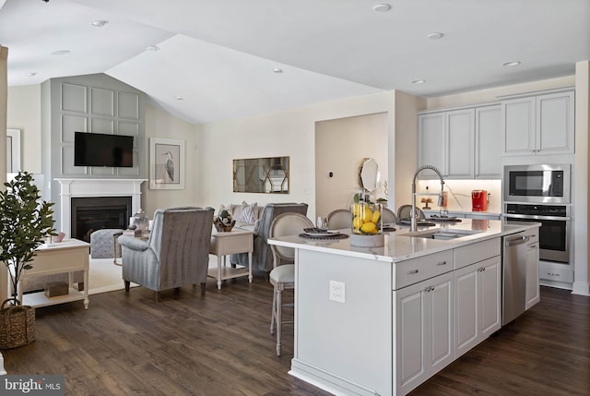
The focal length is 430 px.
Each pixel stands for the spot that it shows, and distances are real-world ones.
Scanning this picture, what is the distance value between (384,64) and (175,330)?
3746mm

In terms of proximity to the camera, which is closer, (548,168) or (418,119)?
(548,168)

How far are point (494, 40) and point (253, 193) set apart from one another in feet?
19.2

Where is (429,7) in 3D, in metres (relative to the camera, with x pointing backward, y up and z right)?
(-3.44, 1.52, 1.07)

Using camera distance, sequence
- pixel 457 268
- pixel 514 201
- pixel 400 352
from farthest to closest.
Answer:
pixel 514 201
pixel 457 268
pixel 400 352

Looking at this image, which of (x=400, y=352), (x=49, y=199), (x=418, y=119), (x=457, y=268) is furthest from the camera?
(x=49, y=199)

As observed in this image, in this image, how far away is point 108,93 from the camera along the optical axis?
8.87 metres

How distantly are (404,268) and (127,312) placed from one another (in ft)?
10.1

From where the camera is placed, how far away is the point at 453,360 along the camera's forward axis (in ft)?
9.59

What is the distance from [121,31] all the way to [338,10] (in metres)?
3.55

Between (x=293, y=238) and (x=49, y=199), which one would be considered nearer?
(x=293, y=238)

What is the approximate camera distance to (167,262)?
4699 millimetres

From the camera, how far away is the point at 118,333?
3686mm

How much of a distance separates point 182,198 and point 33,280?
229 inches

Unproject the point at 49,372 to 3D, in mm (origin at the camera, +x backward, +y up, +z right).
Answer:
(-2926, -1188, -1675)

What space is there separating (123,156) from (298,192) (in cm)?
385

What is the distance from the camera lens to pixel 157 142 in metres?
10.0

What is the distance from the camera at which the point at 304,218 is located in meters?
3.67

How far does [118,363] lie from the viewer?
3.07 metres

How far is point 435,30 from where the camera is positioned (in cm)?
397

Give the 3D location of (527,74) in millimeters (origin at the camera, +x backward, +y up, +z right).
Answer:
(-5527, 1591, 2998)

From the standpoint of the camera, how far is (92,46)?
612cm

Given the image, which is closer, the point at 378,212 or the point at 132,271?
the point at 378,212
